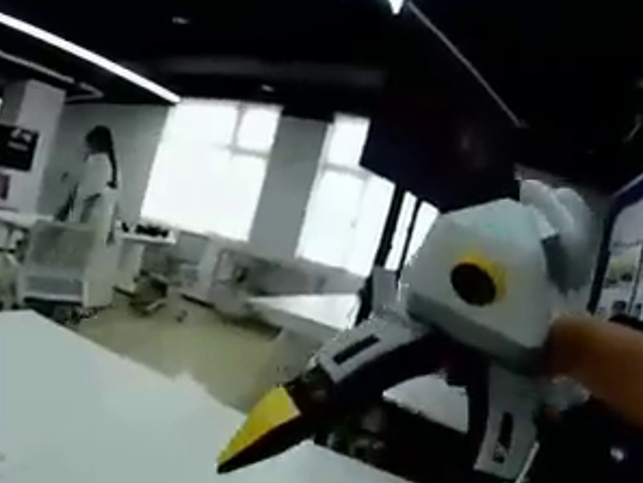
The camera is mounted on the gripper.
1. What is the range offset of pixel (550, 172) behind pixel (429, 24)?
360 centimeters
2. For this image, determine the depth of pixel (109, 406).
70 centimeters
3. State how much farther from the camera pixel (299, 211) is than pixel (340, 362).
509 centimeters
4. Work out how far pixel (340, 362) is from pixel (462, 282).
7 centimeters
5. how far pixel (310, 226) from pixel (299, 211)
22 centimeters
